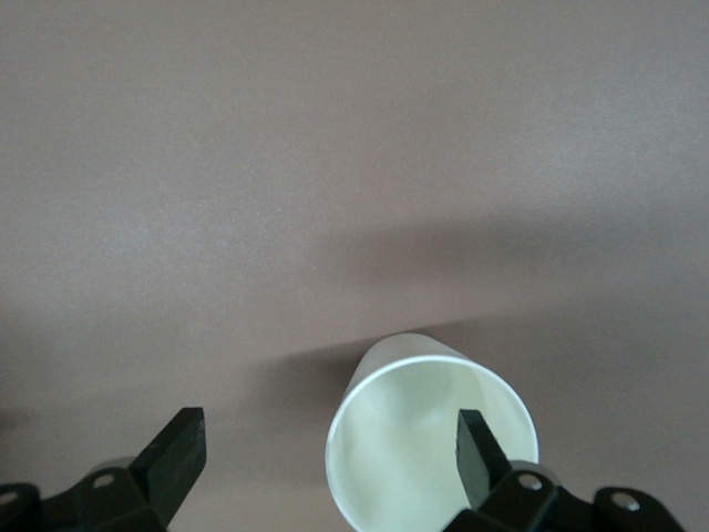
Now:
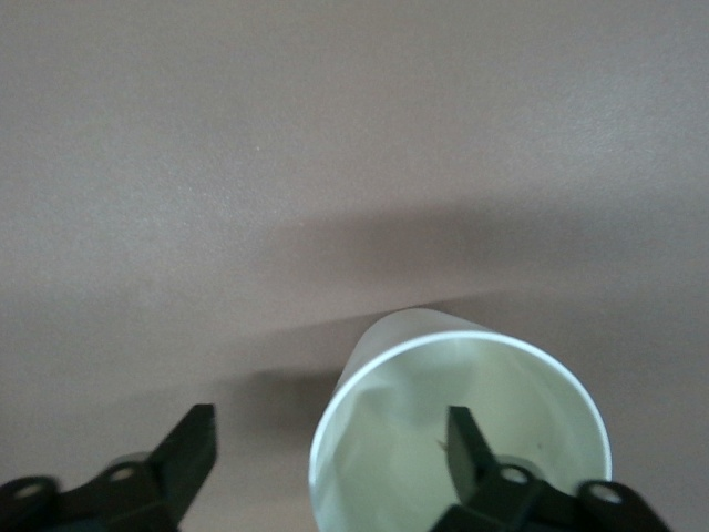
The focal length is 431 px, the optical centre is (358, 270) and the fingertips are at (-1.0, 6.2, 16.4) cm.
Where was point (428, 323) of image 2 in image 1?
[417, 346]
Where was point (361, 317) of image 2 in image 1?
[362, 341]
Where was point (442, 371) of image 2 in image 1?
[429, 386]
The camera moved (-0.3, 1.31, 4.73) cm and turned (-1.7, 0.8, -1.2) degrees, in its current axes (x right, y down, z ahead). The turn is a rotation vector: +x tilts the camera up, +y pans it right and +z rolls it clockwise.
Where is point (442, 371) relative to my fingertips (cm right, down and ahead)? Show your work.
Same point in image 1: (429, 386)
Lens distortion: small
Without the rotation = (429, 386) rotated by (1.7, -0.8, 1.2) degrees = (420, 374)
Shift in x = 420 - 442 = -22 px
Pixels from centre = 420 - 358 = 62 px
Depth = (focal length · move right - pixels from centre · move ahead) / shift = (431 · (-0.3) - 62 · 4.73) / (-22) = (-129.3 - 293.26) / (-22) = -422.56 / (-22) = 19.2 cm
Right of the camera = (x - centre x) · depth / focal length = (442 - 358) · 19.2 / 431 = 3.7 cm
Down from the camera = (y - centre y) · depth / focal length = (371 - 270) · 19.2 / 431 = 4.5 cm
From the fingertips = (right, down, depth) - fingertips = (3.7, 4.5, 19.2) - (-1.0, 6.2, 16.4) = (4.7, -1.7, 2.8) cm
Between the fingers? no
